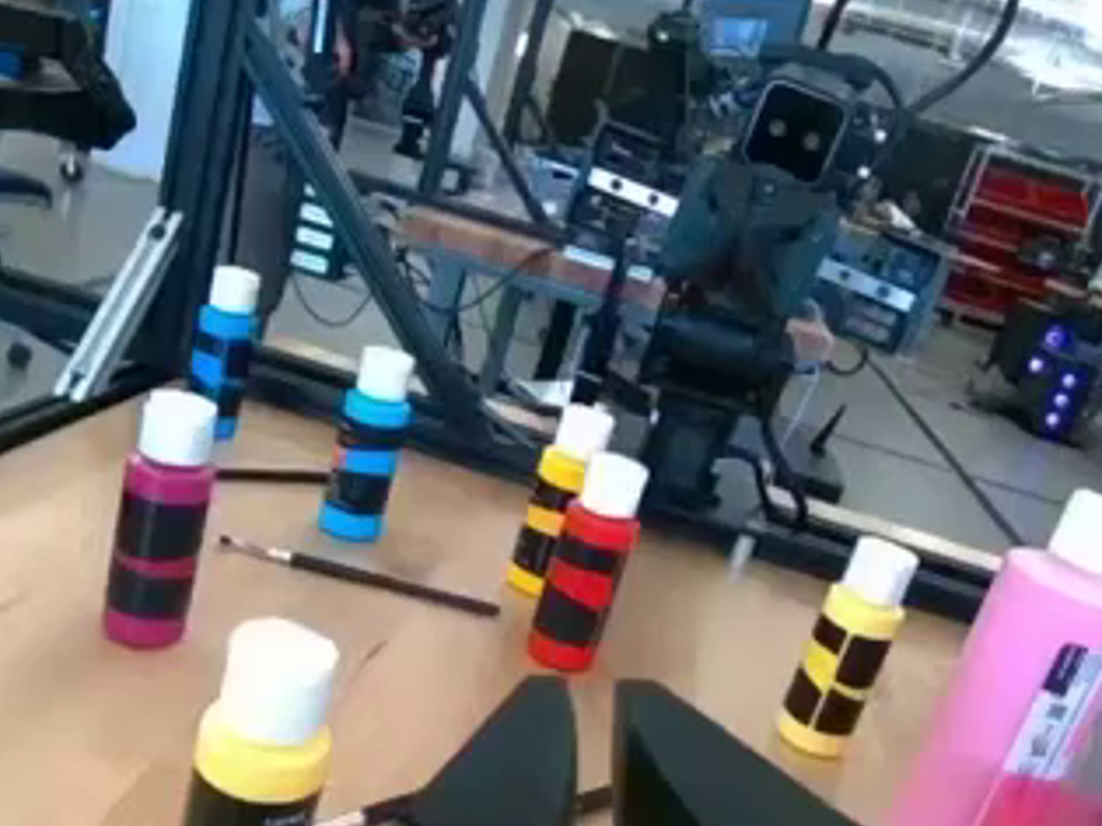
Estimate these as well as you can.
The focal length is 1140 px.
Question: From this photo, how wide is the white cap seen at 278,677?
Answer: 2.6 centimetres

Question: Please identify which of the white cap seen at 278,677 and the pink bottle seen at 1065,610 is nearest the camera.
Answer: the white cap

